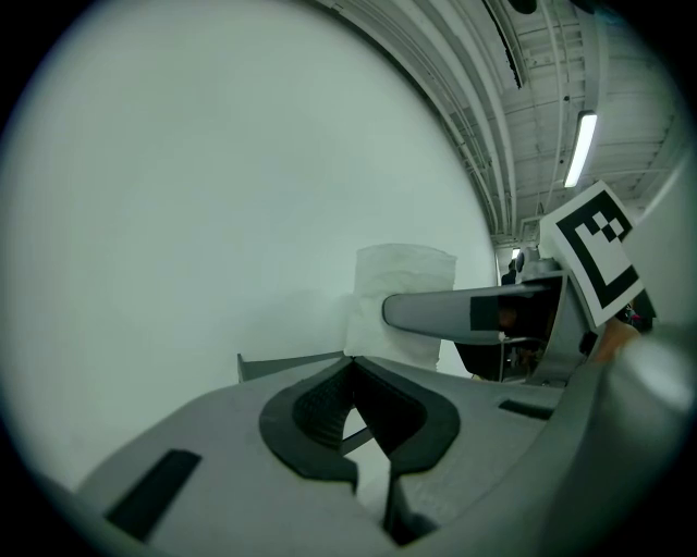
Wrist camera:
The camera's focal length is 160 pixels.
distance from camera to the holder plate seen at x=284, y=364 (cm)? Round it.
16 cm
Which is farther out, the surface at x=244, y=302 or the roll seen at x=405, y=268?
the surface at x=244, y=302
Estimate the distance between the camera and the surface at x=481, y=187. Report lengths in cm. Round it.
165 cm
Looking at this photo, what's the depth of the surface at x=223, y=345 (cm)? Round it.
13 cm
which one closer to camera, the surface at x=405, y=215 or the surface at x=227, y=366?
the surface at x=227, y=366
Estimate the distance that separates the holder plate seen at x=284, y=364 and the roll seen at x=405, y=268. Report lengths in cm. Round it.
16 cm
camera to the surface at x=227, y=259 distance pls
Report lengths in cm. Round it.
14 cm
